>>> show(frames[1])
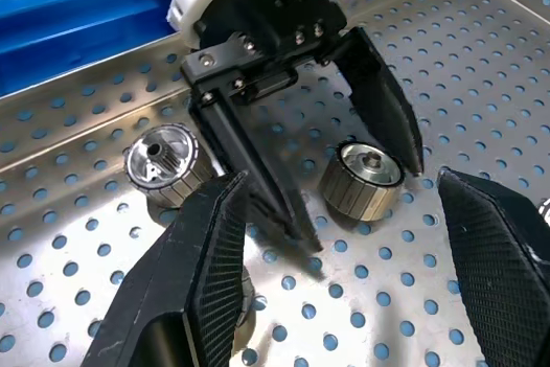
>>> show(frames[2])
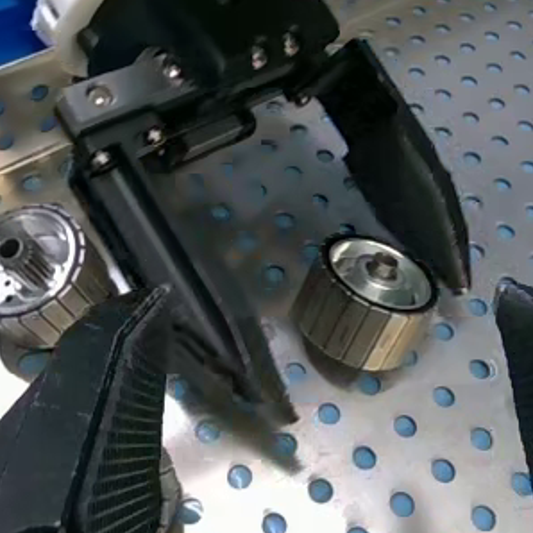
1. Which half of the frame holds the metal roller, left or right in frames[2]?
right
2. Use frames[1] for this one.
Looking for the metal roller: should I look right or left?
right
